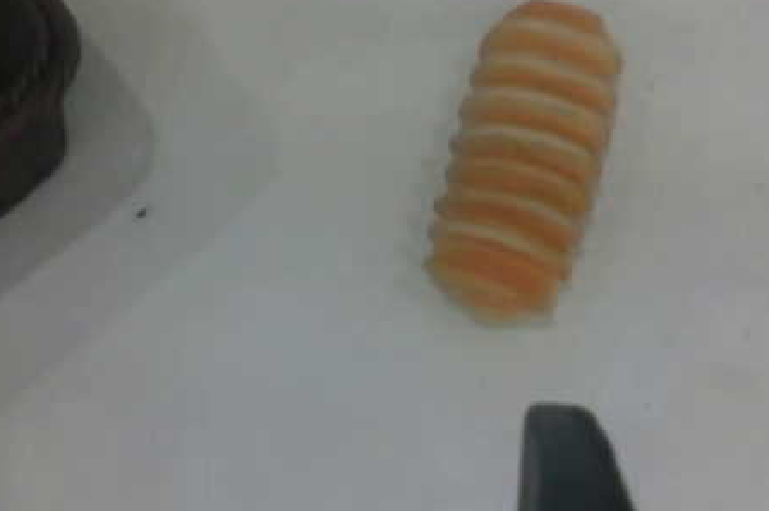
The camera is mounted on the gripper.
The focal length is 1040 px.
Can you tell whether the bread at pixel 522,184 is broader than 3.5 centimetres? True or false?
True
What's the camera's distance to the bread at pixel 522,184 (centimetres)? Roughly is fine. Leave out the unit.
41
